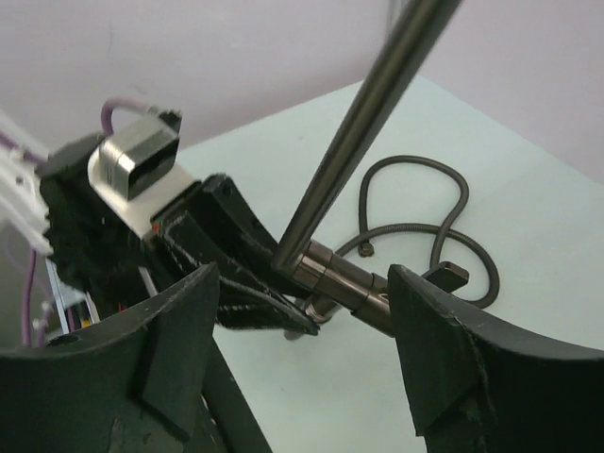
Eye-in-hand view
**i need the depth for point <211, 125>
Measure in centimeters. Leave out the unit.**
80.3

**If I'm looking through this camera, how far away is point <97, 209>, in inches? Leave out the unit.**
11.2

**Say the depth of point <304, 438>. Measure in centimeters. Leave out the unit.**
41.4

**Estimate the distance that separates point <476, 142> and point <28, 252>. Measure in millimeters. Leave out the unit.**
821

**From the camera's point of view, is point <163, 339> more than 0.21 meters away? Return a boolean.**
false

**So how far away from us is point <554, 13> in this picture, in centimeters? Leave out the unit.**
59.9

